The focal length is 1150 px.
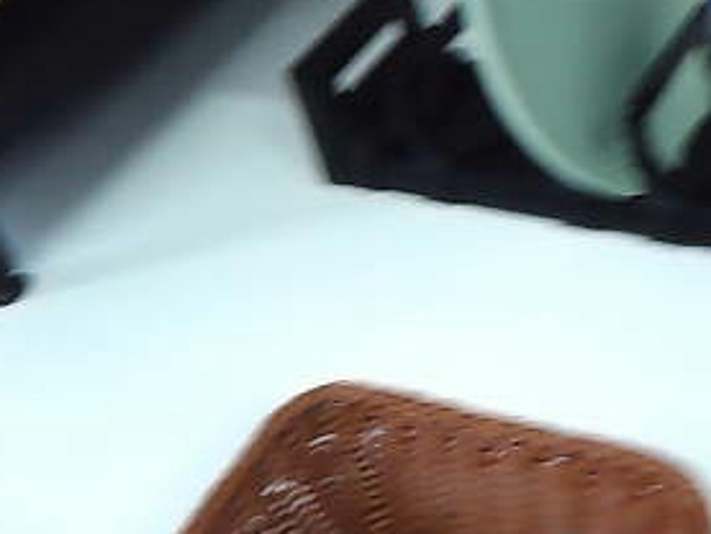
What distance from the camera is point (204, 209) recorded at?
0.74 metres

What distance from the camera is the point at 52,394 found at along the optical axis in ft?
2.11

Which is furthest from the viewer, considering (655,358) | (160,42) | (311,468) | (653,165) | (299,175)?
(160,42)

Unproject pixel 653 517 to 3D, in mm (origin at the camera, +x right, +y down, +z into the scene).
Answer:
(109, 92, 412)

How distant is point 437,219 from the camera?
2.210 ft

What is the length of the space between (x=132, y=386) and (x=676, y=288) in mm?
293

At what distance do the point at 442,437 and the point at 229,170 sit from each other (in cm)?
35.5

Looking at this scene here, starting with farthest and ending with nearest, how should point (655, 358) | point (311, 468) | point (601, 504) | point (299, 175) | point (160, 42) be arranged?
point (160, 42) > point (299, 175) > point (655, 358) > point (311, 468) > point (601, 504)

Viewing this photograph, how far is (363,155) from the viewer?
70.1 cm

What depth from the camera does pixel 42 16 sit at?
0.72 m

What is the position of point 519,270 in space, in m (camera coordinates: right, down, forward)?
(0.088, 0.002, 0.619)

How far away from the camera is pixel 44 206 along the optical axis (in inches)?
31.26

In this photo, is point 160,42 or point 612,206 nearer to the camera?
point 612,206

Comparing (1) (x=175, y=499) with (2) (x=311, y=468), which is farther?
(1) (x=175, y=499)

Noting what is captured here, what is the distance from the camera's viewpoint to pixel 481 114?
2.292 ft

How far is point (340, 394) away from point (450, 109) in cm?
27.9

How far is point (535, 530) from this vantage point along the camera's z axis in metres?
0.45

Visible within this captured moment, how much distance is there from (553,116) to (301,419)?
209 millimetres

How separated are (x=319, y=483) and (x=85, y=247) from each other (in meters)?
0.32

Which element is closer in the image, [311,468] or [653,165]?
[311,468]

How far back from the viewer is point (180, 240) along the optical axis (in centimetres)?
72.5

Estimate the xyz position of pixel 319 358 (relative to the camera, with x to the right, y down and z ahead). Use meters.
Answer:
(-0.019, 0.048, 0.609)

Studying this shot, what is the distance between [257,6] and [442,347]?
17.49 inches
